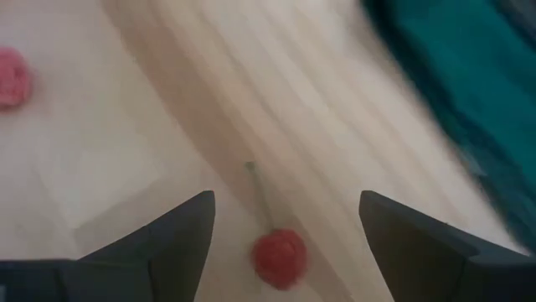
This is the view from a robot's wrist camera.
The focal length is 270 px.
the small red stemmed ball grasp width: 1.1 in
the small red stemmed ball depth value: 5.1 in
